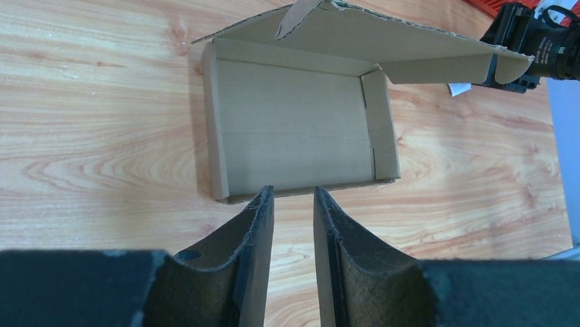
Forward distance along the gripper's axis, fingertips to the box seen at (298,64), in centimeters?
20.1
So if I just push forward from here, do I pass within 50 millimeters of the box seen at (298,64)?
no
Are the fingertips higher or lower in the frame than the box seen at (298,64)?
lower
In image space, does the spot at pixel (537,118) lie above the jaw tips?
yes
